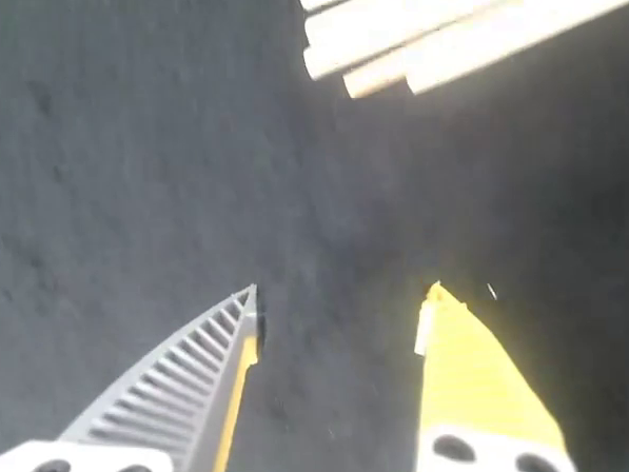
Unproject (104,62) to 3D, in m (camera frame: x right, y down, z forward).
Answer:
(-0.066, -0.055, 0.151)

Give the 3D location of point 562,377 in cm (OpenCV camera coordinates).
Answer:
(10.1, 5.8, 19.8)

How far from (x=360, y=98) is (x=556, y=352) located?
0.13 metres

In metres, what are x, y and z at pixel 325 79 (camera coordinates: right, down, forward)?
(0.003, -0.050, 0.152)

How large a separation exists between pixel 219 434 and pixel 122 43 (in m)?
0.12

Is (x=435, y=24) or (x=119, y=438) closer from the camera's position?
(x=119, y=438)

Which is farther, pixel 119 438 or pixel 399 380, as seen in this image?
pixel 399 380

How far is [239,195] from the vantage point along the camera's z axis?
167mm

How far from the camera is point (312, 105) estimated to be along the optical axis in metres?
0.15

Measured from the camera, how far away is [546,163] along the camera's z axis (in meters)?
0.16

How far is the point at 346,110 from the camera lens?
156mm

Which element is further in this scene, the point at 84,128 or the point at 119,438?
the point at 84,128

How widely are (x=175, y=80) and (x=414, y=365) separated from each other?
138 mm

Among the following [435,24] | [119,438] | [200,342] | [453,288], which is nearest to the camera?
[119,438]

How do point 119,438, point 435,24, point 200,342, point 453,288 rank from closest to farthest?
point 119,438 < point 200,342 < point 435,24 < point 453,288

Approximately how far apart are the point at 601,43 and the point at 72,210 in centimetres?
18.3

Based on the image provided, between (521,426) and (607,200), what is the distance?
120mm

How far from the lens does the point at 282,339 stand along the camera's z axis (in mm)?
187

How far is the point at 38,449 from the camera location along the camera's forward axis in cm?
7.0

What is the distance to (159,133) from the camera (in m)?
0.16

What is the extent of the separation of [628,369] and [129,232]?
0.20 m

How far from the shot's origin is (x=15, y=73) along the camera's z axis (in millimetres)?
152

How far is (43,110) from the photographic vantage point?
157 millimetres
